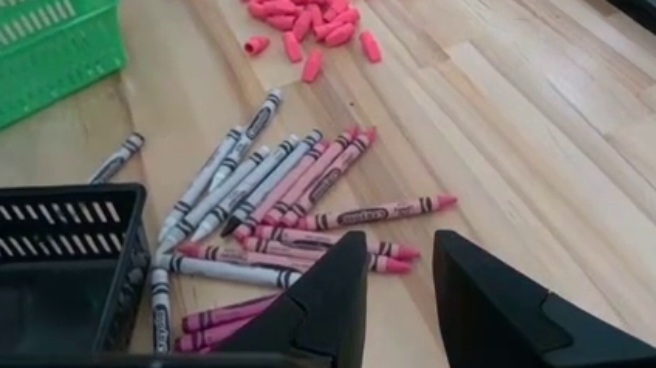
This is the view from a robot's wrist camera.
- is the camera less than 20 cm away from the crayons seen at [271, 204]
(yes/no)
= no
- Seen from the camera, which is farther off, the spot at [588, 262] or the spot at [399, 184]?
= spot at [399, 184]
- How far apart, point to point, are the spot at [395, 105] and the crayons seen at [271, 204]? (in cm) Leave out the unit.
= 11.4
